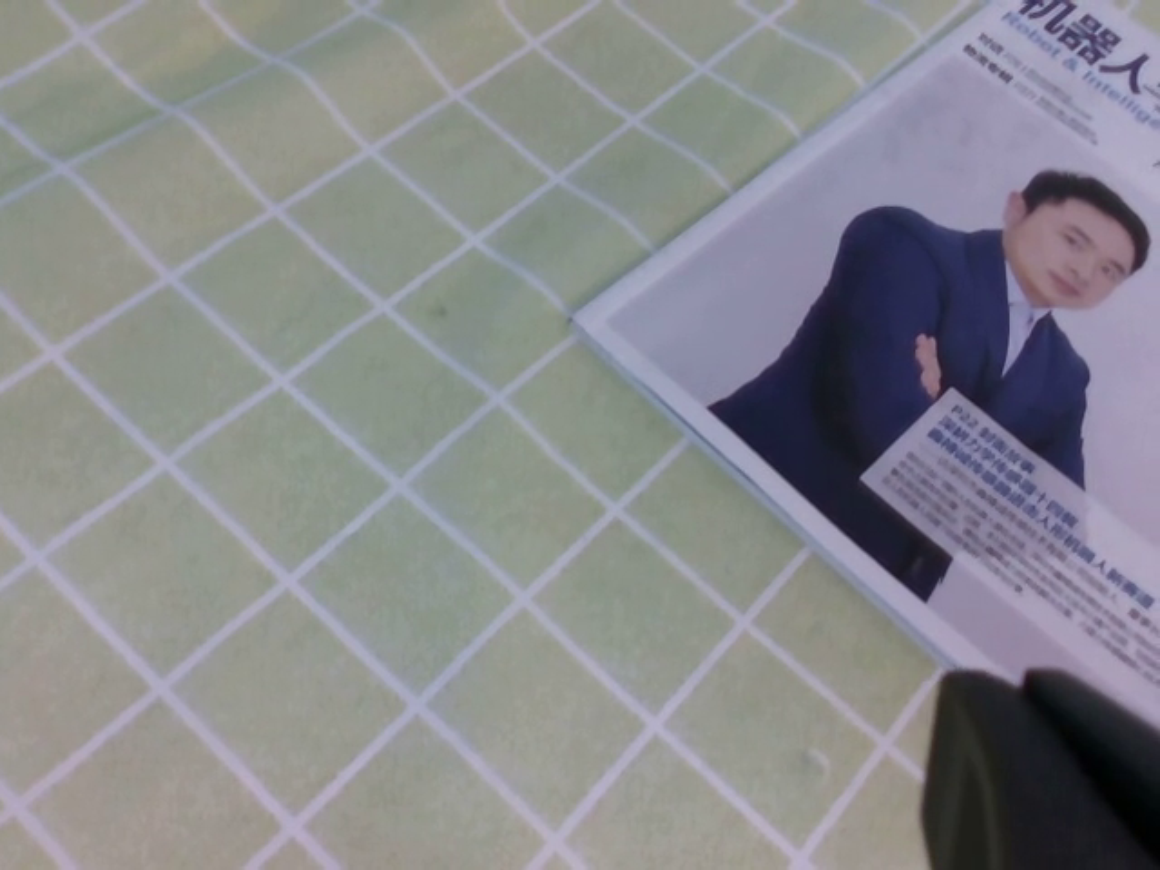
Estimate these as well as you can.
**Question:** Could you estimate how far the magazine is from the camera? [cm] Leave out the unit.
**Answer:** 35.4

